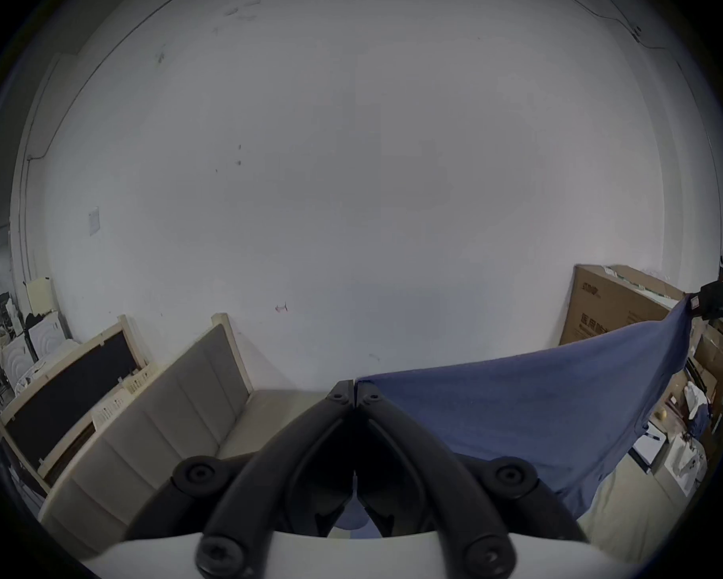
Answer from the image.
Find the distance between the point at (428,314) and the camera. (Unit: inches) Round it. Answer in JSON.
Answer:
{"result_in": 31}
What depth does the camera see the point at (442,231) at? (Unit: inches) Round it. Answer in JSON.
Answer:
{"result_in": 28}
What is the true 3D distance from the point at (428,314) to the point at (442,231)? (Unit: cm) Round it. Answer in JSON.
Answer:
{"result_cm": 29}
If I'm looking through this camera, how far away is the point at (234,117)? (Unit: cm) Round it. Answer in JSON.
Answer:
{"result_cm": 59}
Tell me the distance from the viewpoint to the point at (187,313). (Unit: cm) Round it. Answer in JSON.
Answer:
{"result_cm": 85}
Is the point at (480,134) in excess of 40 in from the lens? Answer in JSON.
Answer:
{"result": false}
